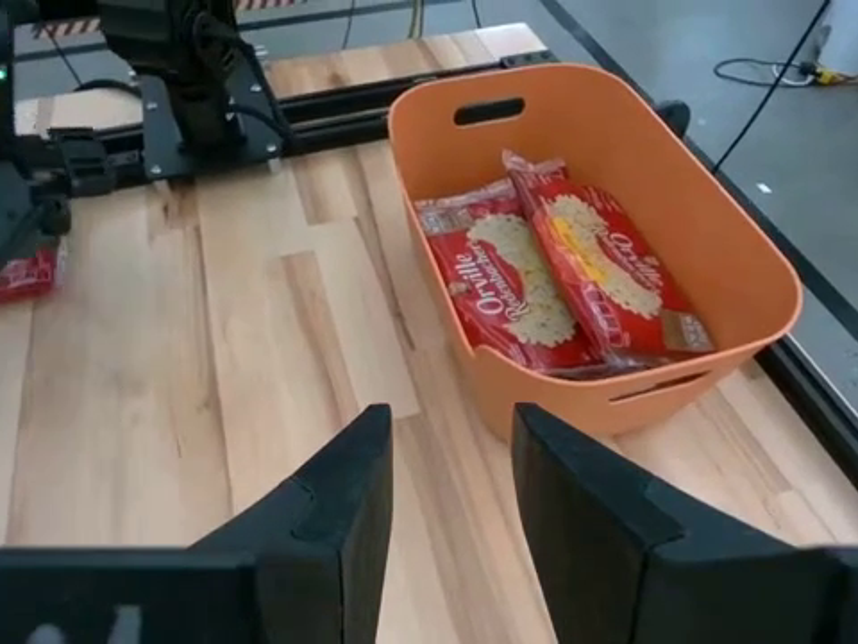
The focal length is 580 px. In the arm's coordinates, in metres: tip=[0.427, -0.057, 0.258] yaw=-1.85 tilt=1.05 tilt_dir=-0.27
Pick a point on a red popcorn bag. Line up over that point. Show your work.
Red popcorn bag: at (628, 303)
Spot straight below the gripper: below the picture
Gap right in the picture ~ 0.128 m
Gap up in the picture ~ 0.189 m
Picture right, in the arm's axes = (cos(yaw), sin(yaw)) = (cos(-1.85), sin(-1.85)) = (-0.276, -0.961)
Picture up, in the arm's axes = (-sin(yaw), cos(yaw)) = (0.961, -0.276)
Move = gap right * picture right + gap up * picture up = 0.128 * (-0.276, -0.961) + 0.189 * (0.961, -0.276) = (0.146, -0.175) m
Goal = tip + move = (0.427, -0.057) + (0.146, -0.175) = (0.573, -0.232) m
Distance to move = sqrt(0.146**2 + (-0.175)**2) = 0.228 m
Lined up already (within 0.02 m)? 0.228 >= 0.02, so no
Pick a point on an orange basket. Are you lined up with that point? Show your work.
Orange basket: at (588, 124)
Spot straight below the gripper: below the picture
Gap right in the picture ~ 0.135 m
Gap up in the picture ~ 0.366 m
Picture right, in the arm's axes = (cos(yaw), sin(yaw)) = (cos(-1.85), sin(-1.85)) = (-0.276, -0.961)
Picture up, in the arm's axes = (-sin(yaw), cos(yaw)) = (0.961, -0.276)
Move = gap right * picture right + gap up * picture up = 0.135 * (-0.276, -0.961) + 0.366 * (0.961, -0.276) = (0.314, -0.231) m
Goal = tip + move = (0.427, -0.057) + (0.314, -0.231) = (0.741, -0.288) m
Distance to move = sqrt(0.314**2 + (-0.231)**2) = 0.390 m
Lined up (within 0.02 m)? 0.390 >= 0.02, so no
